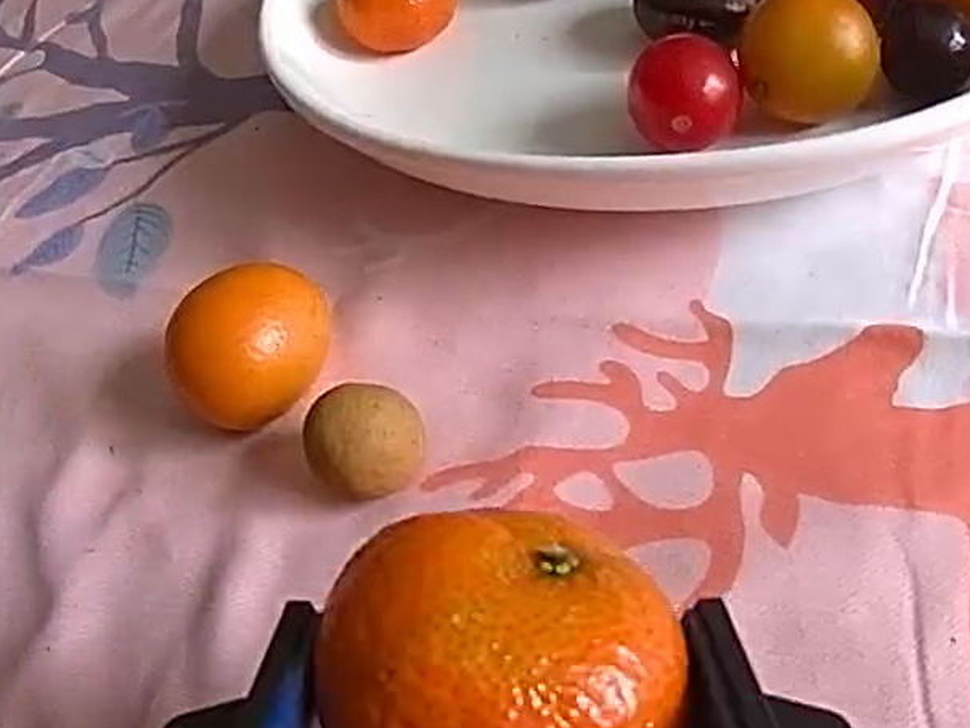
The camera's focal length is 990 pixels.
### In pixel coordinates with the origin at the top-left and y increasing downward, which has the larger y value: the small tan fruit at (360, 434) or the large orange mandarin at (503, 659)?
The large orange mandarin.

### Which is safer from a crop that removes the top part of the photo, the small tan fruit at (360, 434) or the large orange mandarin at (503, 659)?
The large orange mandarin.

